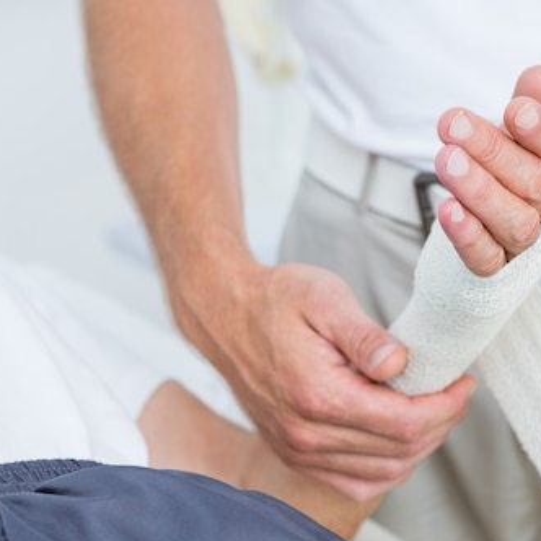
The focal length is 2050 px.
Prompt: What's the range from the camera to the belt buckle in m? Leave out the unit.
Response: 1.46

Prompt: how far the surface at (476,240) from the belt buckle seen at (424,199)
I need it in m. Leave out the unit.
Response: 0.30

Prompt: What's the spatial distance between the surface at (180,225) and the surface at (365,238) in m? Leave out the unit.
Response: 0.15

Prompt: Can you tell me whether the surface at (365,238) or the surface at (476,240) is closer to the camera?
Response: surface at (476,240)

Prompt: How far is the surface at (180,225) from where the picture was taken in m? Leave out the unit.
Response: 1.45

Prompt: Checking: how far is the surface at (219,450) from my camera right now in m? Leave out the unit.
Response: 1.51

